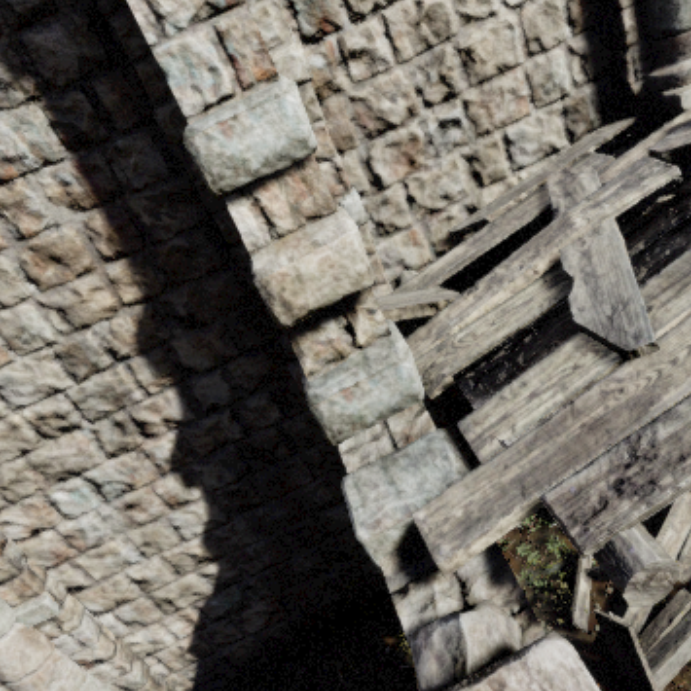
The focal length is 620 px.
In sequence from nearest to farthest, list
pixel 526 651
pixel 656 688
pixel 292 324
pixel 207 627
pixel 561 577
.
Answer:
pixel 526 651 < pixel 292 324 < pixel 656 688 < pixel 561 577 < pixel 207 627

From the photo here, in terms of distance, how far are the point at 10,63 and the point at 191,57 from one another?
190 cm

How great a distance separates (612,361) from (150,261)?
14.6 ft

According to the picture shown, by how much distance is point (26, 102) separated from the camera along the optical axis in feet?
18.5

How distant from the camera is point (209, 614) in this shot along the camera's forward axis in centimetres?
823

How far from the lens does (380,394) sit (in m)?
4.68

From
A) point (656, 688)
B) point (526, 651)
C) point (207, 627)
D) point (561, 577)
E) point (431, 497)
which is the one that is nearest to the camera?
point (526, 651)

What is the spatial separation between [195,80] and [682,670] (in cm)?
707

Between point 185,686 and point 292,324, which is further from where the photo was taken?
point 185,686

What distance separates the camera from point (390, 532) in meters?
3.89

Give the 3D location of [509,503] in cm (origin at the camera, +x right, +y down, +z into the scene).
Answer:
(95, 91, 345)

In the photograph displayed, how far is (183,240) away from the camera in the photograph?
248 inches

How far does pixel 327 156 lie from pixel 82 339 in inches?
119

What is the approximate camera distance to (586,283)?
14.4 ft

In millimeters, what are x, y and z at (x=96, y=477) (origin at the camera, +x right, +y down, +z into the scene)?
(-2713, 1485, 7152)

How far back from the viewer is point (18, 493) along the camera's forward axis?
7.07 metres

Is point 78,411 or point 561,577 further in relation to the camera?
point 561,577

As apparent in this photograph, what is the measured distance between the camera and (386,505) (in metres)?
3.99

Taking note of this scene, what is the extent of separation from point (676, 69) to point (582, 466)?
178 inches

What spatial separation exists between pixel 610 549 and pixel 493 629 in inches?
30.6

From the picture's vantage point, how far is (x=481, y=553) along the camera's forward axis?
3.72 meters

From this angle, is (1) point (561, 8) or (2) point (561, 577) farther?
(2) point (561, 577)

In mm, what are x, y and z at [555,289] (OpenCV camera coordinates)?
(1658, -435, 4759)
